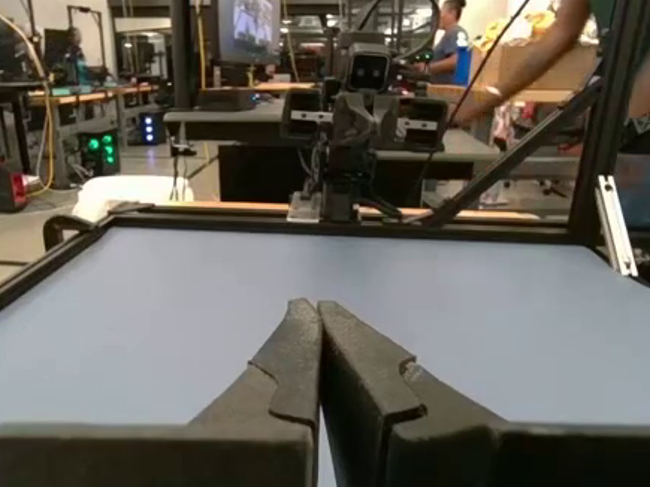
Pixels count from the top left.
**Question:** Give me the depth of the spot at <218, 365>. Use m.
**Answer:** 0.434

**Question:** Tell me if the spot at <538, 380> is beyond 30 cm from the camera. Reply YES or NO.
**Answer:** YES

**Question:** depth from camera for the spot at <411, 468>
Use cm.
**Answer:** 5.5

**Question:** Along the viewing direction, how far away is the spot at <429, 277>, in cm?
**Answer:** 64.4

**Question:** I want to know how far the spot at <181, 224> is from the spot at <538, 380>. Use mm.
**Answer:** 567

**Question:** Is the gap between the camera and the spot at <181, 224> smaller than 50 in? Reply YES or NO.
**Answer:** YES

